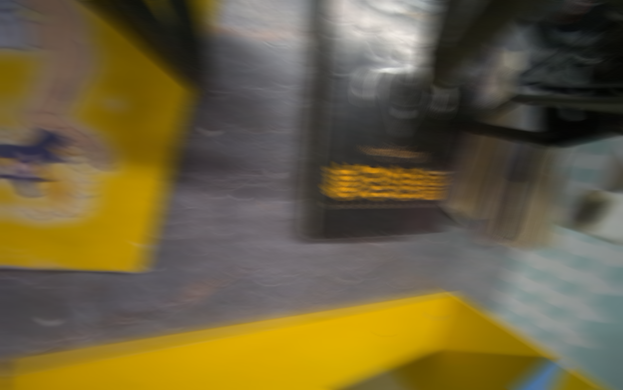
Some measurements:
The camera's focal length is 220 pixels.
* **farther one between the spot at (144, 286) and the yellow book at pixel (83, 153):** The spot at (144, 286)
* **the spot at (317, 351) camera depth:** 23.4 cm
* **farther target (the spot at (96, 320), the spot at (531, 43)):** The spot at (531, 43)
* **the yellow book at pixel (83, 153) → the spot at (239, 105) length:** 8.5 cm
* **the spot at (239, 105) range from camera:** 14.8 cm
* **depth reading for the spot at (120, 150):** 11.4 cm
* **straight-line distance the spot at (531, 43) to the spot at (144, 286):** 51.5 cm
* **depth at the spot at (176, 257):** 15.3 cm
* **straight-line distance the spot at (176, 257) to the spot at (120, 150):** 7.3 cm
